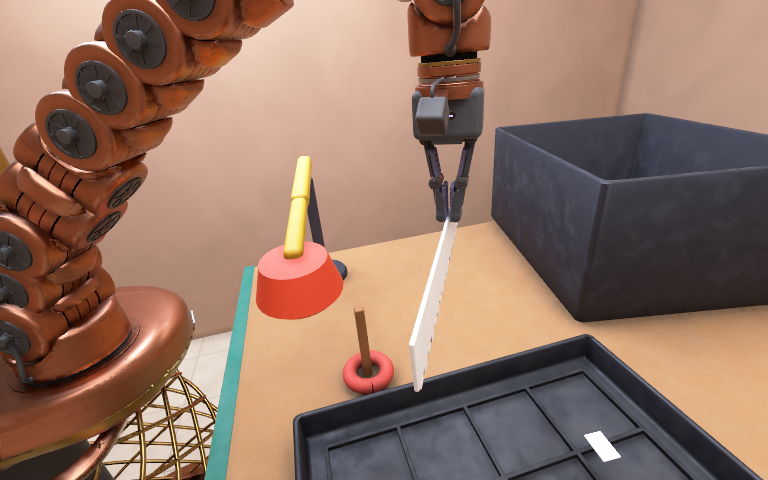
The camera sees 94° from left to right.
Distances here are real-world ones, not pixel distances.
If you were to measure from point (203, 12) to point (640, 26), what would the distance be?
225.1 cm

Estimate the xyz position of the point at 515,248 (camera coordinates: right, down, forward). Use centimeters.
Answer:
(37.8, 2.4, 103.8)

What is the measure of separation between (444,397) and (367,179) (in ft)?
4.463

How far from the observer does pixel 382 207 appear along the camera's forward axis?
190.3 centimetres

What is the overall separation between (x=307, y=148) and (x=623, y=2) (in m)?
1.704

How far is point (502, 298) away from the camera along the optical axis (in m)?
0.835

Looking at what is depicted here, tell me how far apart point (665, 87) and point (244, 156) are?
203.0 centimetres

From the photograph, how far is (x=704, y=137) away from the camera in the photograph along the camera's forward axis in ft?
3.037

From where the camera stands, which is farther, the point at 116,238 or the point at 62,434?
the point at 116,238

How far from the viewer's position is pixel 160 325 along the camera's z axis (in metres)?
0.662

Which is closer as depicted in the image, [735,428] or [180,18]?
[180,18]

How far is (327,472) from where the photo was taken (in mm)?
493

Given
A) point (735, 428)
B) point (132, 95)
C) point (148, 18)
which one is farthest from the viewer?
point (735, 428)

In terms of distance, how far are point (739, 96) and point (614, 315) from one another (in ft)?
4.703

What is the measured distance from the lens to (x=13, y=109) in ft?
4.456

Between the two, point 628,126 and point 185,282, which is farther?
point 185,282

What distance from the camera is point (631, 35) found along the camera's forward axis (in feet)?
6.084

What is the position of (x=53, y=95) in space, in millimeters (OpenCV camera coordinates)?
(-341, -149, 373)

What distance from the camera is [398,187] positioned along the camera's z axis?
187.8 centimetres

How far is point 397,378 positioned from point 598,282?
1.392ft

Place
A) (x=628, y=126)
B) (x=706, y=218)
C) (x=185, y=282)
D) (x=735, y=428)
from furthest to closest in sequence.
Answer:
(x=185, y=282) → (x=628, y=126) → (x=706, y=218) → (x=735, y=428)

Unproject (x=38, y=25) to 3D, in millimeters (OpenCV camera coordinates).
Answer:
(-1225, -760, 1280)

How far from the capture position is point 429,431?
54.5cm
